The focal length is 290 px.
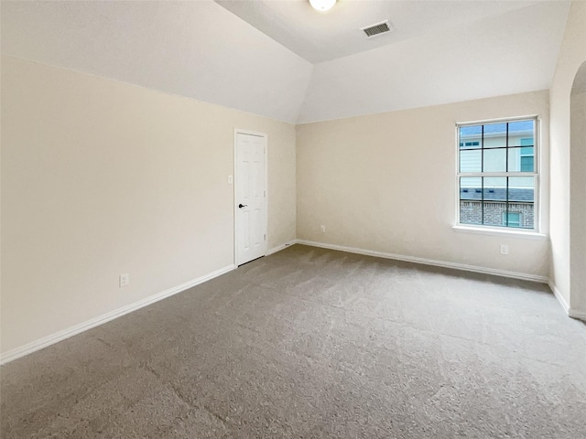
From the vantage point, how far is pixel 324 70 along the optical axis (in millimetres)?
4199

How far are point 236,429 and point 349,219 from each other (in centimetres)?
400

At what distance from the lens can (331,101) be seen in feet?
15.7

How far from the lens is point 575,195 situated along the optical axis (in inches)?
108

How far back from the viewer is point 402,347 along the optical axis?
2.33 m

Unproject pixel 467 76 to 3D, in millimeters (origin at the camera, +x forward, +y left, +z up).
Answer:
(3662, -2171, 1783)

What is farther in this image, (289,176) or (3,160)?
(289,176)

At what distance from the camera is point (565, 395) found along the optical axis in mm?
1772

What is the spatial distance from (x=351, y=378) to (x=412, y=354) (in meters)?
0.58

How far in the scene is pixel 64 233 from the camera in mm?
2516

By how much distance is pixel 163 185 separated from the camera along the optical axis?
10.8 ft

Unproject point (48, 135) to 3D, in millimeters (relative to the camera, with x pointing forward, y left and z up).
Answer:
(2381, 1982, 678)

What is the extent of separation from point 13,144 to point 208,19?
1934 mm

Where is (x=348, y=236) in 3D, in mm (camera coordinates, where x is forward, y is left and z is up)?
(5227, -984, -301)

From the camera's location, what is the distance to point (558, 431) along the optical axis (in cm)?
152

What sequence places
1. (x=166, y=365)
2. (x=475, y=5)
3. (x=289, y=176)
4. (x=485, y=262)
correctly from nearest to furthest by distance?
(x=166, y=365) → (x=475, y=5) → (x=485, y=262) → (x=289, y=176)

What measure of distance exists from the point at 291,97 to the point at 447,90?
223cm

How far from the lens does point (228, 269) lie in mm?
4211

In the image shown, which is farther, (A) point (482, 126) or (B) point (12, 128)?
(A) point (482, 126)

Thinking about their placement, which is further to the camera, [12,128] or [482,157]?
[482,157]

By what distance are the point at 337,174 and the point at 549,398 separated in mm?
4028

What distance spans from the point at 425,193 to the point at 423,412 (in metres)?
3.37

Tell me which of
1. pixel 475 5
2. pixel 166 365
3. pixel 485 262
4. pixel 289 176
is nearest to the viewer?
pixel 166 365
